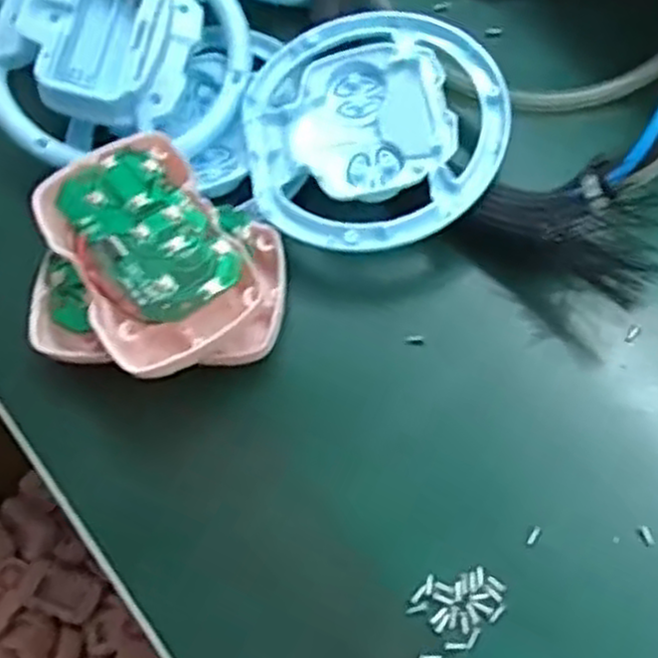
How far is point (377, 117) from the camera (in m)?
0.300
